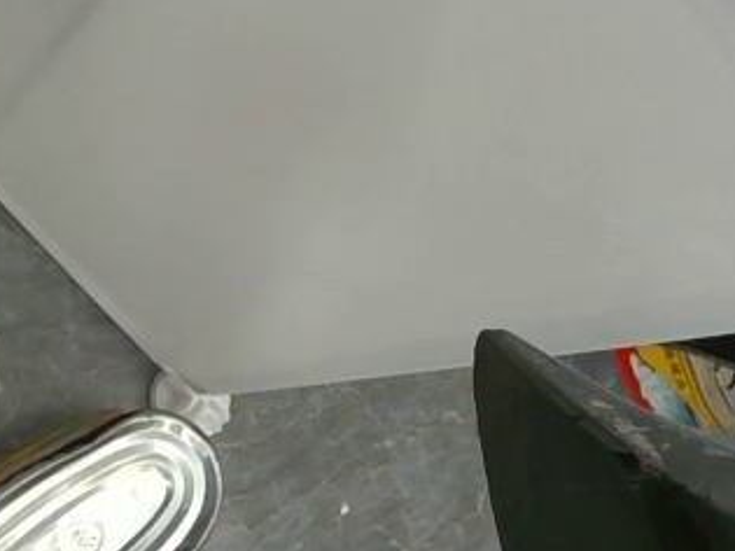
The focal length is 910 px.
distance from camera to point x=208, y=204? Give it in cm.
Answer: The camera is 26 cm from point x=208, y=204.
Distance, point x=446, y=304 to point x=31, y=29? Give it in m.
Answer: They're about 0.14 m apart.
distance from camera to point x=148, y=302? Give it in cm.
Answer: Depth: 34 cm.
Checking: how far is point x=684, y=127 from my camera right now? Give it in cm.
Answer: Approximately 16 cm.
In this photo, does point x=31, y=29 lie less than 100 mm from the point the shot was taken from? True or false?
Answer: False
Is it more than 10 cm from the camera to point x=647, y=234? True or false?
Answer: True
